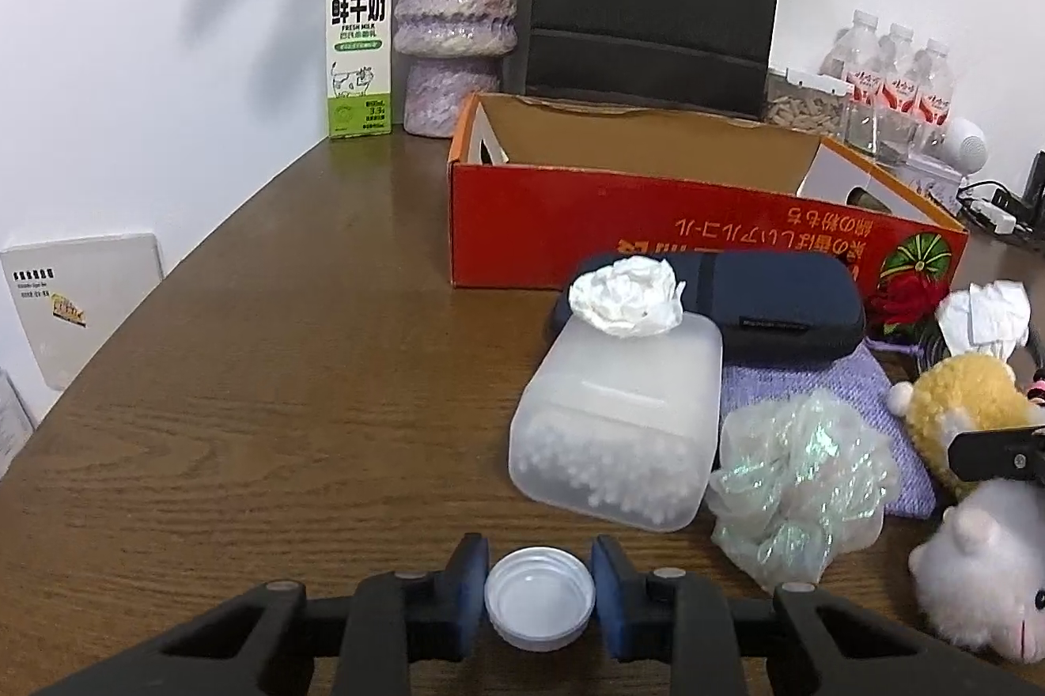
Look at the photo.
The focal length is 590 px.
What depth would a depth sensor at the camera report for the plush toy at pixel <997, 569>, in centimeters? Its depth is about 14.0 cm.
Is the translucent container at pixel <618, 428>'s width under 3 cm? nope
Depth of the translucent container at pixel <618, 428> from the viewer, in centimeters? Depth: 18.0 cm.
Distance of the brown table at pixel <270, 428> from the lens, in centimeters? Estimated at 22.6 cm.
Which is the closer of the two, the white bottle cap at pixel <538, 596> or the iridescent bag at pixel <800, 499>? The white bottle cap is the nearer one.
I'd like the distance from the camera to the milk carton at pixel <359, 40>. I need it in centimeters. Roughly 53.5 cm from the viewpoint.
